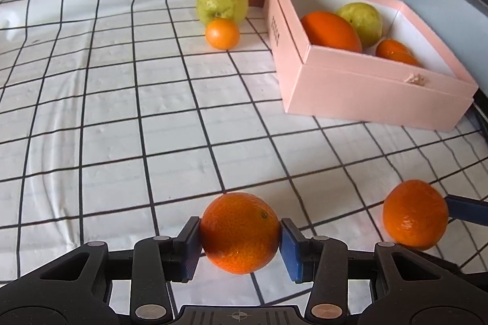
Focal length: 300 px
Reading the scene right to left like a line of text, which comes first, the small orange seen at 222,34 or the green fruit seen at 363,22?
the green fruit
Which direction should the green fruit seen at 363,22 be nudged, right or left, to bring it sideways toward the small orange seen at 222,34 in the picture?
left
